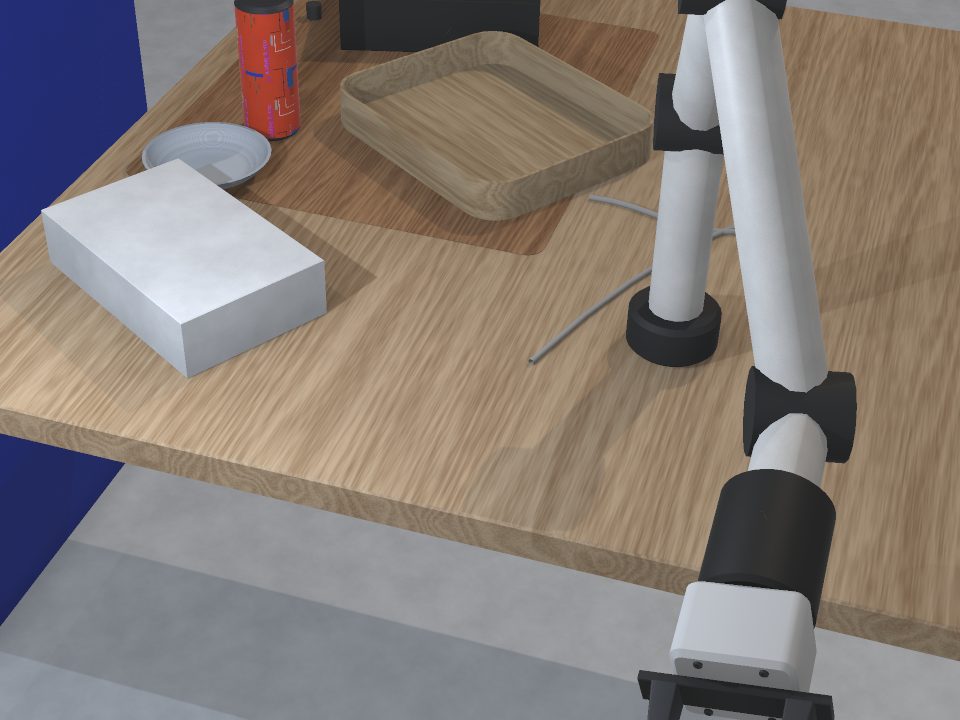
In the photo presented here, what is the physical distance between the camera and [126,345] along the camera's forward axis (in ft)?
3.85

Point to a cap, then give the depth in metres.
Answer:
(313, 10), 1.630 metres

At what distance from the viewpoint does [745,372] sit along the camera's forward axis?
1.16m

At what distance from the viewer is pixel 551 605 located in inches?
79.10

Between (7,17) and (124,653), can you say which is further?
(124,653)

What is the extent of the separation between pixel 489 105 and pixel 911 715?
945 mm

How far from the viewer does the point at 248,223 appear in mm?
1219

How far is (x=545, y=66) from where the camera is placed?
4.950ft

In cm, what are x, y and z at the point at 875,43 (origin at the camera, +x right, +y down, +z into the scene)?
(42.1, -33.7, 162.2)

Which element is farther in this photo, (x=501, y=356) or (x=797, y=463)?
(x=501, y=356)

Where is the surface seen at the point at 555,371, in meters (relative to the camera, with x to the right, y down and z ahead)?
(0.057, 0.009, 1.158)

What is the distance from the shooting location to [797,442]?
0.88 metres

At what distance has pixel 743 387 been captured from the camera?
114.7 cm

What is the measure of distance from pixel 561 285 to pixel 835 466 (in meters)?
0.29

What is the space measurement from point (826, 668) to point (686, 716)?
20.3cm

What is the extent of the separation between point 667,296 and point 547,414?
129 millimetres

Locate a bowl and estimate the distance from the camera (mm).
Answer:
(212,151), 1401 mm

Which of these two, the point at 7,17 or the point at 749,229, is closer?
the point at 749,229

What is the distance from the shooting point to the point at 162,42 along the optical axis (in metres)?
3.31
